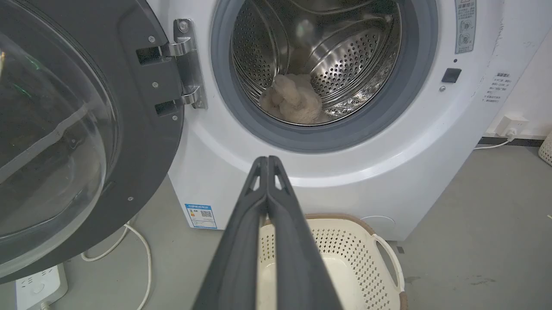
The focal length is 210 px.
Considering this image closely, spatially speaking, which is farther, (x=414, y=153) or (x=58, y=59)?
(x=414, y=153)

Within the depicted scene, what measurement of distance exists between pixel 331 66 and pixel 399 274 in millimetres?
581

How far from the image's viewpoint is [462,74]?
30.9cm

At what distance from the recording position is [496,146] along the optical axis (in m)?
0.936

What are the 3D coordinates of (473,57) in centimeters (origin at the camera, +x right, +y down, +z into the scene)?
(29.7, -13.7, 29.2)

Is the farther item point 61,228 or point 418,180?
point 418,180

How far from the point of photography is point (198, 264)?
0.552 meters

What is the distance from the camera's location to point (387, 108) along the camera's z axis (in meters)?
0.363

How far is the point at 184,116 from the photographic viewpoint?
0.376m

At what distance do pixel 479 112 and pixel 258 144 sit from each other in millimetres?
382

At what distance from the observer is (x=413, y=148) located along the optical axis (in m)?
0.387

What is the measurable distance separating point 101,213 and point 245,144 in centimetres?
25.9

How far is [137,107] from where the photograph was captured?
0.281 metres

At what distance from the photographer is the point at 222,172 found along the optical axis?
17.80 inches

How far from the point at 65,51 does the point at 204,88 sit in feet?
0.583

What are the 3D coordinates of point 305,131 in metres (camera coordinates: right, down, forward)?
(0.072, -0.042, 0.465)

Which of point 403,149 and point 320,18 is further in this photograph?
point 320,18
